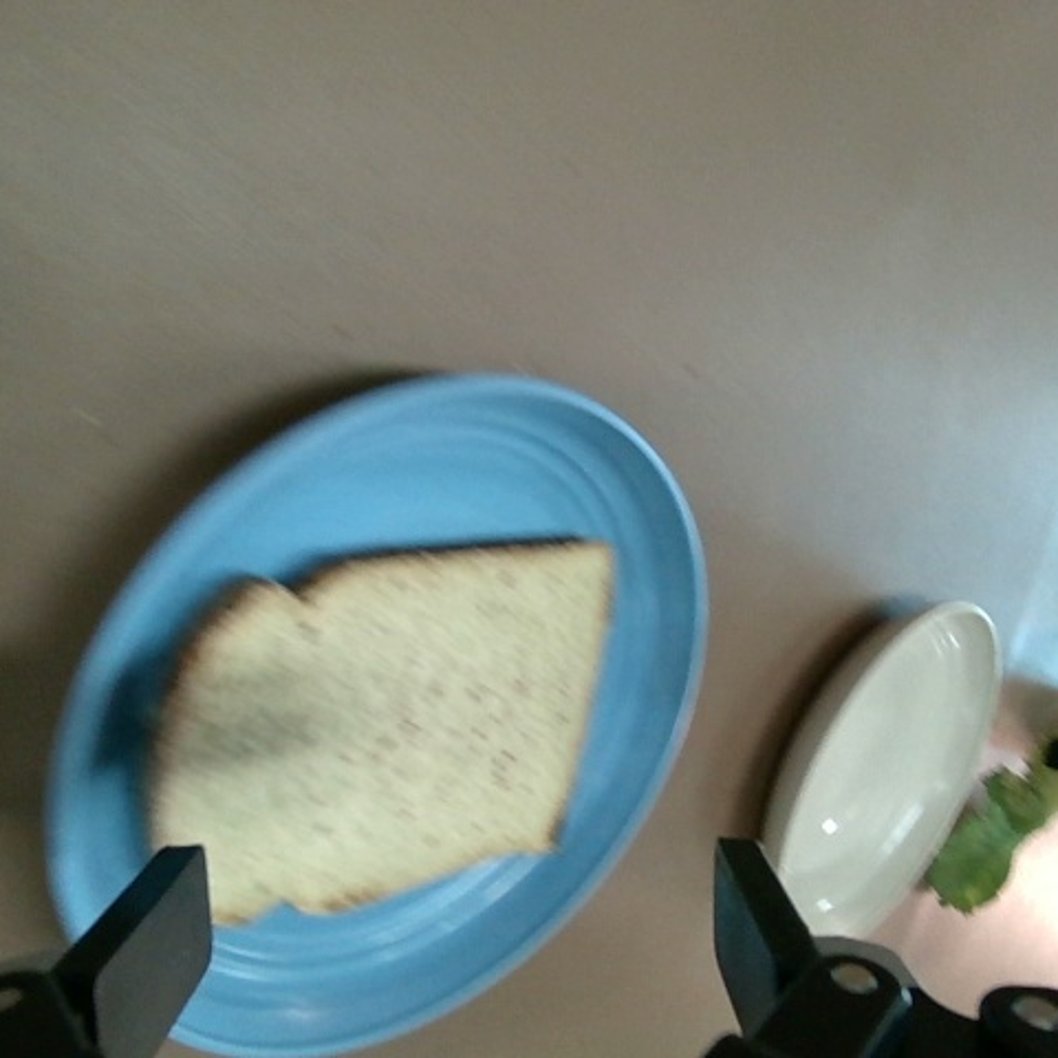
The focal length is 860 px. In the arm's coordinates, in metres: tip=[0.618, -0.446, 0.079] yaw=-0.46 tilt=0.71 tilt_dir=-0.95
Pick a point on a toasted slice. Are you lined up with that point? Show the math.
Toasted slice: pixel (369, 732)
Going straight down, the gripper lands at: (304, 694)
Error right in the image ≈ 0.016 m
Error up in the image ≈ -0.020 m
Image right, in the arm's axes = (cos(yaw), sin(yaw)) = (cos(-0.46), sin(-0.46)) = (0.896, -0.444)
Image up, in the arm's axes = (-sin(yaw), cos(yaw)) = (0.444, 0.896)
Move = error right · image right + error up · image up = 0.016 · (0.896, -0.444) + (-0.020) · (0.444, 0.896) = (0.005, -0.025) m
Target = tip + move = (0.618, -0.446) + (0.005, -0.025) = (0.623, -0.471) m
Distance to move = √(0.005² + (-0.025)²) = 0.025 m
Lined up (within 0.02 m)? 0.025 ≥ 0.02, so no
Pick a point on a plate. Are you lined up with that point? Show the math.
Plate: pixel (457, 457)
Going straight down, the gripper lands at: (304, 694)
Error right in the image ≈ 0.054 m
Error up in the image ≈ 0.050 m
Image right, in the arm's axes = (cos(yaw), sin(yaw)) = (cos(-0.46), sin(-0.46)) = (0.896, -0.444)
Image up, in the arm's axes = (-sin(yaw), cos(yaw)) = (0.444, 0.896)
Move = error right · image right + error up · image up = 0.054 · (0.896, -0.444) + 0.050 · (0.444, 0.896) = (0.071, 0.021) m
Target = tip + move = (0.618, -0.446) + (0.071, 0.021) = (0.689, -0.425) m
Distance to move = √(0.071² + 0.021²) = 0.074 m
Lined up (within 0.02 m)? 0.074 ≥ 0.02, so no
